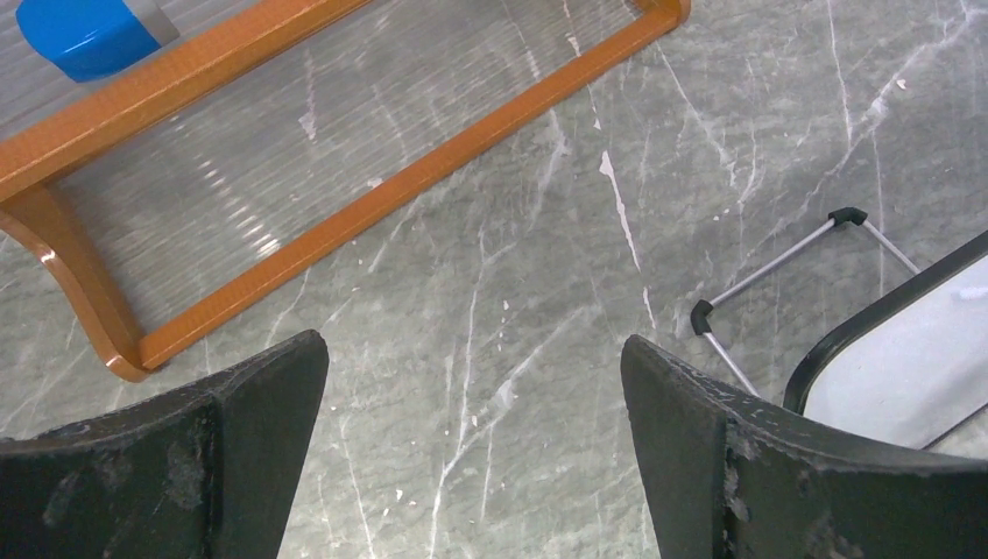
required lateral move for the blue eraser seen at (93, 35): left
gripper advance to level with the blue eraser seen at (93, 35): 5.4 in
